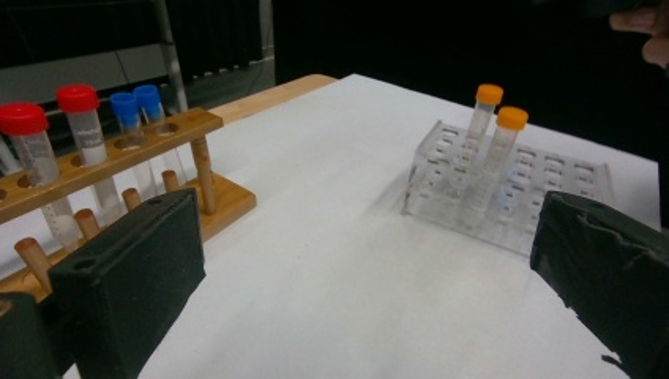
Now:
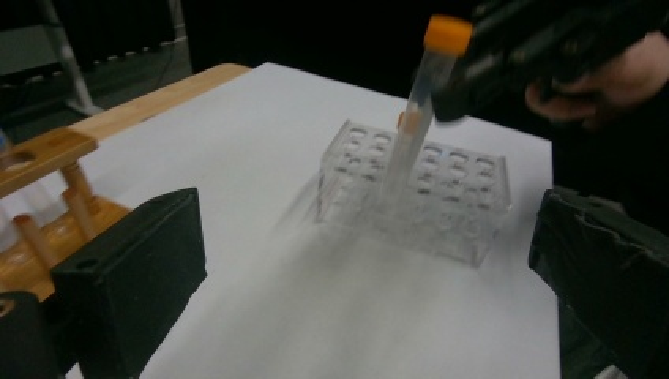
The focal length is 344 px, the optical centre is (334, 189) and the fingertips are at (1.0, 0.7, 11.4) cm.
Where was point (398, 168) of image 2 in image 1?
[489, 167]
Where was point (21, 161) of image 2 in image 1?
[168, 131]
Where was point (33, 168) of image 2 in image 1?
[175, 136]
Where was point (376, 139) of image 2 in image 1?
[467, 139]
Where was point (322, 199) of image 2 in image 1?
[411, 192]
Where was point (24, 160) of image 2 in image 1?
[170, 130]
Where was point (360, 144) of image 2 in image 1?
[452, 142]
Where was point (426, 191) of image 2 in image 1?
[520, 190]
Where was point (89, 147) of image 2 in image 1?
[216, 124]
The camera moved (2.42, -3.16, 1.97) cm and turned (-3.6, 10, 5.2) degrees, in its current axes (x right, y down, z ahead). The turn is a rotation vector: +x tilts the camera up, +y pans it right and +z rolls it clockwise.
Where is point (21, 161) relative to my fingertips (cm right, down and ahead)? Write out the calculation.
In image 1: (168, 131)
Lens distortion: small
Without the rotation = (168, 131) rotated by (3.6, -10, -5.2) degrees = (77, 121)
Shift in x = 77 − 21 = 56 px
Pixels from centre = 77 − 334 = -257 px
Depth = (focal length × move right − pixels from centre × move ahead) / shift = (344 × 2.42 − (-257) × 1.97) / 56 = (832.48 − (-506.29)) / 56 = 1338.77 / 56 = 23.9 cm
Right of the camera ≈ -22.0 cm
Down from the camera ≈ -2.0 cm
Offset = (right, down, depth) − fingertips = (-22.0, -2.0, 23.9) − (1.0, 0.7, 11.4) = (-23.0, -2.7, 12.5) cm
Would closing now pinch that exact spot? no
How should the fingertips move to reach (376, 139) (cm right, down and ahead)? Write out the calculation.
In image 1: (467, 139)
Lens distortion: small
Without the rotation = (467, 139) rotated by (3.6, -10, -5.2) degrees = (397, 111)
Shift in y = 111 − 139 = -28 px
Pixels from centre = 111 − 189 = -78 px
Depth = (focal length × move down − pixels from centre × move ahead) / shift = (344 × (-3.16) − (-78) × 1.97) / (-28) = (-1087.04 − (-153.66)) / (-28) = -933.38 / (-28) = 33.3 cm
Right of the camera = (x − centre x) × depth / focal length = (376 − 334) × 33.3 / 344 = 4.1 cm
Down from the camera = (y − centre y) × depth / focal length = (139 − 189) × 33.3 / 344 = -4.8 cm
Offset = (right, down, depth) − fingertips = (4.1, -4.8, 33.3) − (1.0, 0.7, 11.4) = (3.1, -5.5, 21.9) cm
Would closing now pinch that exact spot? no
